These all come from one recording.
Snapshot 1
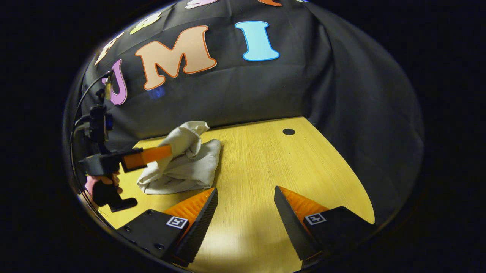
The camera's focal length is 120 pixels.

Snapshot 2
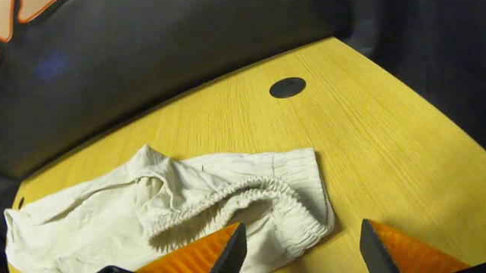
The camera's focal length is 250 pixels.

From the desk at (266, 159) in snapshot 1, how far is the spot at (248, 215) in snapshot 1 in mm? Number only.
218
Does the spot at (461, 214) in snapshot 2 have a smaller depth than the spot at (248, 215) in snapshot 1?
yes
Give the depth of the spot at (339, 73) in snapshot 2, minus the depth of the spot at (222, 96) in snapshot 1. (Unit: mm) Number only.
-198
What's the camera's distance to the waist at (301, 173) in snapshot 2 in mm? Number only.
222
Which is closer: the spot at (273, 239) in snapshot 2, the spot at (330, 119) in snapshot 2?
spot at (273, 239) in snapshot 2
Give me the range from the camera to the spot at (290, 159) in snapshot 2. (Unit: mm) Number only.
238
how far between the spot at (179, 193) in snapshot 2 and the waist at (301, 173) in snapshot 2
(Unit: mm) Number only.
126
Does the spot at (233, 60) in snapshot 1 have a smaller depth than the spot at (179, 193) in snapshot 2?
no
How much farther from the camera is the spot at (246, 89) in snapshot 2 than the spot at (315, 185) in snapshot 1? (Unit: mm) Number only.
123
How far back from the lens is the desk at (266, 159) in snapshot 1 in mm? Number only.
400
